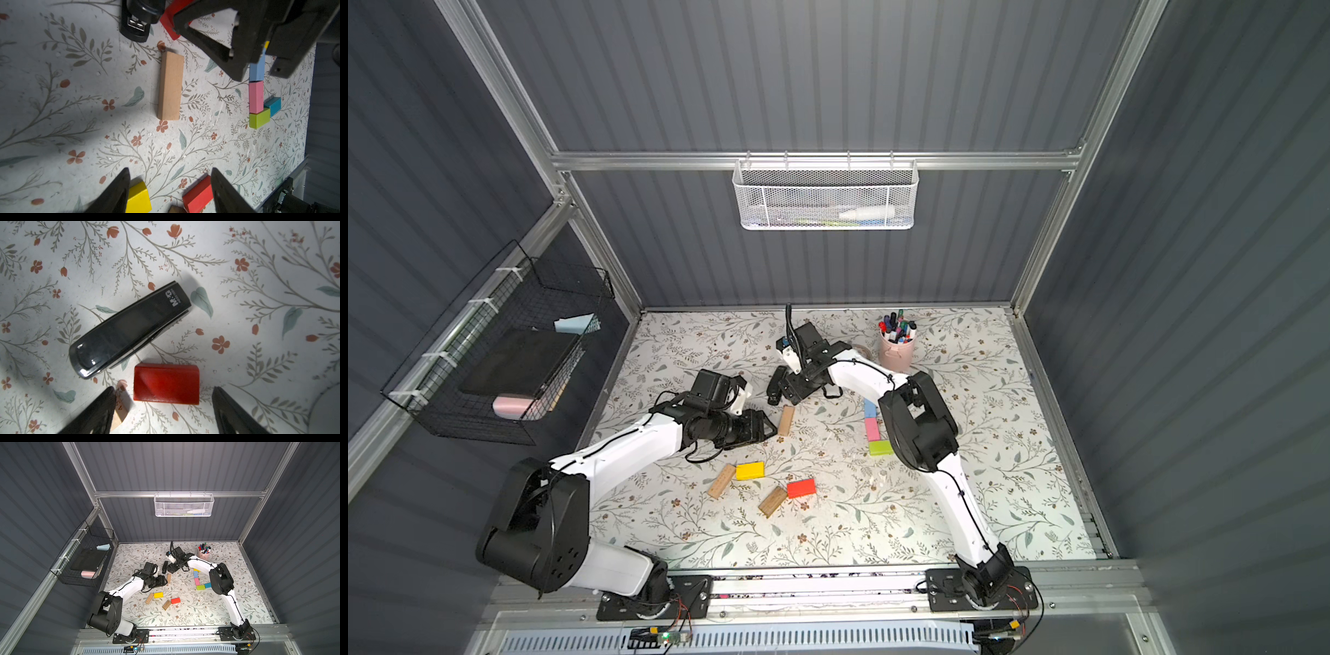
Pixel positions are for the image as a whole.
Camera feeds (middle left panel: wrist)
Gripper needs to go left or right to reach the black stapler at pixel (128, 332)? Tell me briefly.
Left!
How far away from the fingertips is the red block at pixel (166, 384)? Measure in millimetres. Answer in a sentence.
That's about 12 mm.
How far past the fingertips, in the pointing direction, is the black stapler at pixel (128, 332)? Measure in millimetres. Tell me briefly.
13 mm from the fingertips.
